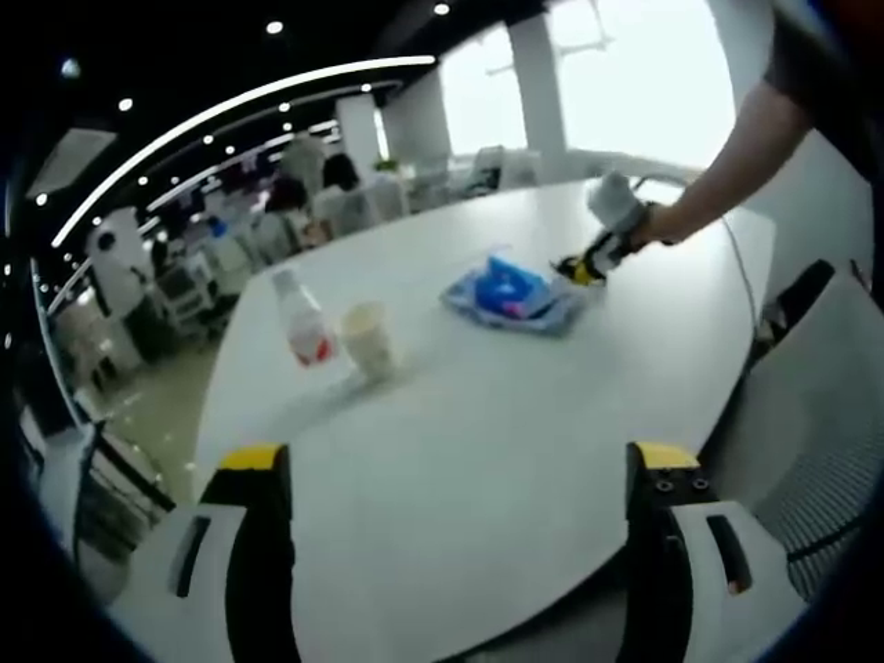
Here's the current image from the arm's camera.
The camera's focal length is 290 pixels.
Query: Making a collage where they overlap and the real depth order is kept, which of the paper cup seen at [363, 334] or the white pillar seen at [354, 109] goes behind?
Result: the white pillar
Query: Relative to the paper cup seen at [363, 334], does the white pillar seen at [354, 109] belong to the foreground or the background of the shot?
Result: the background
